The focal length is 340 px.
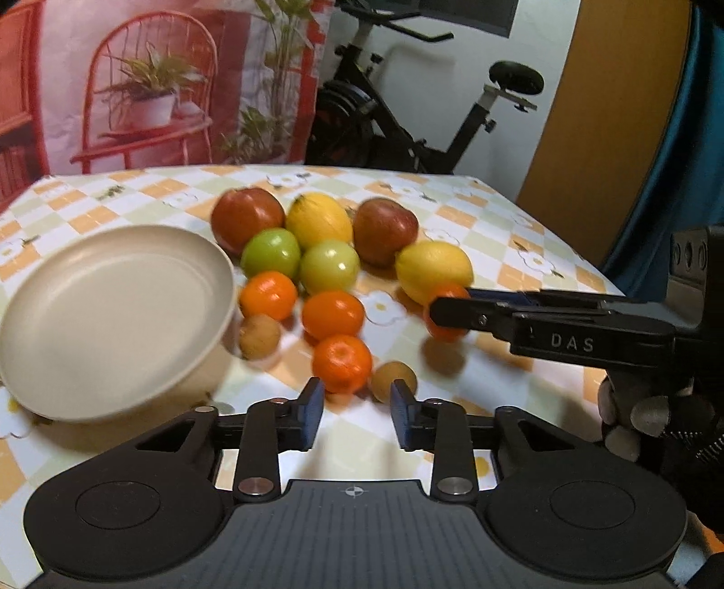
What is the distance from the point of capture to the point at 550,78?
38.42 inches

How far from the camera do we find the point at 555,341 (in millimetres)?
135

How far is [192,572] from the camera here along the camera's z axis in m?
0.035

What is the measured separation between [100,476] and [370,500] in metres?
0.059

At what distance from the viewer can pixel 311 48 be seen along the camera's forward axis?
3.280 ft

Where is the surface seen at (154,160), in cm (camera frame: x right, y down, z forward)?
(-56.3, -41.1, 76.6)

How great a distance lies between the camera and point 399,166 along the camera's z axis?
125.4cm

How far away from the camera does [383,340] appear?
248 mm

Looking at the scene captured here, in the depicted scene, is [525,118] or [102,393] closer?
[102,393]

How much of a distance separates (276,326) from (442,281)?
12.8cm

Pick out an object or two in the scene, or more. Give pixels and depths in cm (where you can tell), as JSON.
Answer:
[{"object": "tangerine", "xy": [342, 369], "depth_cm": 19.1}, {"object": "beige plate", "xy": [104, 313], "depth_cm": 20.4}, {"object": "exercise bike", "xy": [389, 122], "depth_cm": 120.0}, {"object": "small brown kiwi", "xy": [388, 378]}]

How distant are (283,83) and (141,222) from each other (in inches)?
39.32

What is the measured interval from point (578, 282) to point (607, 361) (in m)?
0.335

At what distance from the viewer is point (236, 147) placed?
3.334 feet

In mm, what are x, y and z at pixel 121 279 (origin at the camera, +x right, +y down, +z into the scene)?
(-193, -22, 232)

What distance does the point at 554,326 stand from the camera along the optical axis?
0.441ft

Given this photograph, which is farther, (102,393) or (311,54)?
(311,54)
